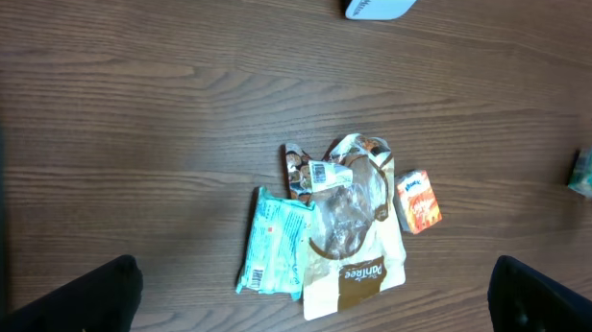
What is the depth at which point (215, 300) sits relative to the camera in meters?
0.369

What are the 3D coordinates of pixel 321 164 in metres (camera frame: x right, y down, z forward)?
(0.030, -0.002, 0.362)

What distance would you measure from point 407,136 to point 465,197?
0.438ft

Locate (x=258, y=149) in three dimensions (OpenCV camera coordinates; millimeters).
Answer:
(-46, -20, 383)

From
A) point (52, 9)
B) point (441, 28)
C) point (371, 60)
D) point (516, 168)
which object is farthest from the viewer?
point (516, 168)

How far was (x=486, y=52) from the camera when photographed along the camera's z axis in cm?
47.6

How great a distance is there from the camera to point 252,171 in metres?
0.381

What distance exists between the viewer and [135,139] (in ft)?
1.138

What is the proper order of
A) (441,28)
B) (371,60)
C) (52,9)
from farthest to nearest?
1. (441,28)
2. (371,60)
3. (52,9)

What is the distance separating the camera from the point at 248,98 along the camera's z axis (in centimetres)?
38.0

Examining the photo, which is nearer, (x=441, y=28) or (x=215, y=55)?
(x=215, y=55)

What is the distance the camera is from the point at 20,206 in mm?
319

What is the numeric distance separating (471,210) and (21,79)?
0.587 meters

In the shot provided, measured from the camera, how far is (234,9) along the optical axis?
0.376m

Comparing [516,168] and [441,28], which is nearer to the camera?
[441,28]

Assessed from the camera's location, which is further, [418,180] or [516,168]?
[516,168]

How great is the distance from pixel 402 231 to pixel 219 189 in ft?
0.838

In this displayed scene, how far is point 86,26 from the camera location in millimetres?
335

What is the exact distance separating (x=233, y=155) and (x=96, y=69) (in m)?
0.172

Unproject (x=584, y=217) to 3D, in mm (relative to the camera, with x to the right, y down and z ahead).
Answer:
(501, 89, 529)

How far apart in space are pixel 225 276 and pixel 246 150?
153 mm

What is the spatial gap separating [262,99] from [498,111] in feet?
1.217

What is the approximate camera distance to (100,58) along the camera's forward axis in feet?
1.110
